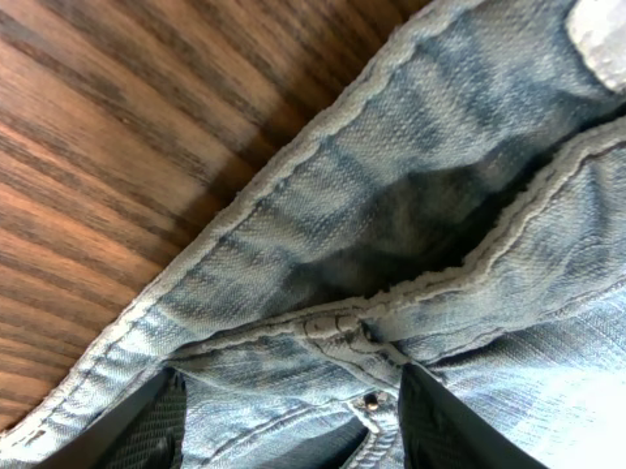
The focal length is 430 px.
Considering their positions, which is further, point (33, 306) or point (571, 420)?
point (571, 420)

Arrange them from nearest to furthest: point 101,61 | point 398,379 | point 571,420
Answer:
1. point 101,61
2. point 398,379
3. point 571,420

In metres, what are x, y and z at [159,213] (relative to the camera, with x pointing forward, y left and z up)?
(0.068, 0.025, 0.003)

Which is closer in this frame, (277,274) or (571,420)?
(277,274)

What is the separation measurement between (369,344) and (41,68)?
0.076 metres

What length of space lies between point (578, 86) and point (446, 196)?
2.5 cm

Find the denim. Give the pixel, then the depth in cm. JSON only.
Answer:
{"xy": [424, 223], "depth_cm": 7.9}

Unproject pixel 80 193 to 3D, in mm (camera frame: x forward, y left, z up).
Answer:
(61, 35, 6)

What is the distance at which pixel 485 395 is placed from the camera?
0.402 ft

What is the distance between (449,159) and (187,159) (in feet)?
0.136

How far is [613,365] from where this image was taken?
0.383 feet

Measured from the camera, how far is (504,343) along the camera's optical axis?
0.345 ft

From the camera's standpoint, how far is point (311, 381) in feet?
0.330

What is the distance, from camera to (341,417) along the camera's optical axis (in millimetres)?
117

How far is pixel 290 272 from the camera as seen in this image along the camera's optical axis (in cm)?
8.0

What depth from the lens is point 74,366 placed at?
0.089 meters

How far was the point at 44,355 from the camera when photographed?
3.37 inches

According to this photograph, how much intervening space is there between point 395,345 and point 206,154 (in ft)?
0.201
